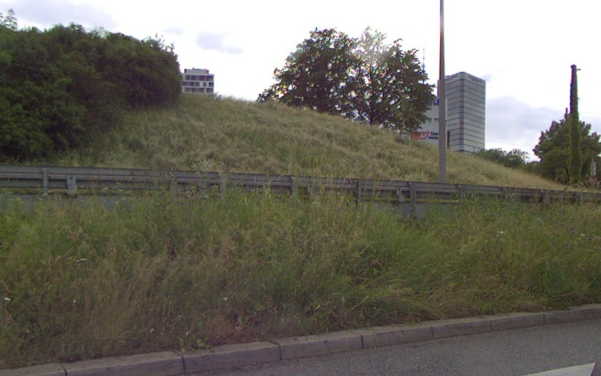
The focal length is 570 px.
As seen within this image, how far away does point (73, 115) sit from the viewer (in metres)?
23.2

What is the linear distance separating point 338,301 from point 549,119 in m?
78.2

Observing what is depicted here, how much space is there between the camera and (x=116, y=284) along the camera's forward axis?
206 inches

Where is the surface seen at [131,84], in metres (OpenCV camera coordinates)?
(-9.70, -5.73, 32.09)

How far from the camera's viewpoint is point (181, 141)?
27665 millimetres

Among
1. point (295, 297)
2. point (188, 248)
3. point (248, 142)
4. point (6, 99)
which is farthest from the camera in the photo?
point (248, 142)

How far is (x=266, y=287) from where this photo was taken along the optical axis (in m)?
6.17

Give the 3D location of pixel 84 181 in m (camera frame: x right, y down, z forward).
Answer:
(-3.10, -0.10, 7.90)

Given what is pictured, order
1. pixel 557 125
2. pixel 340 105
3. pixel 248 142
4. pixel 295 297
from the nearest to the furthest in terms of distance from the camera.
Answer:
pixel 295 297 → pixel 248 142 → pixel 340 105 → pixel 557 125

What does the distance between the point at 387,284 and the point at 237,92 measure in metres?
36.4

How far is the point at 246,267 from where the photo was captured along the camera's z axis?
6050 mm

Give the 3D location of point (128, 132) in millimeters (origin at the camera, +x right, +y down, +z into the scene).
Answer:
(-8261, -2543, 26623)

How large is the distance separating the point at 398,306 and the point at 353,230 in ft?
4.03

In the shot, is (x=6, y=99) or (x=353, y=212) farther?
(x=6, y=99)

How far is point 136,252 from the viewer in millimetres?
6416

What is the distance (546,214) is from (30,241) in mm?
8298

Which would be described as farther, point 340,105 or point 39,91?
point 340,105

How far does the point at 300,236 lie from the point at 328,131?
30.6 meters

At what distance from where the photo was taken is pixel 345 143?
36364 millimetres

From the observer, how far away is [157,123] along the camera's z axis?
95.6 ft

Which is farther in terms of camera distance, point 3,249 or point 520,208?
point 520,208

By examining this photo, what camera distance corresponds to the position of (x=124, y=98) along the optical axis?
3166cm

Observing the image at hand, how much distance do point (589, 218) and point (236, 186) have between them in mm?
7167
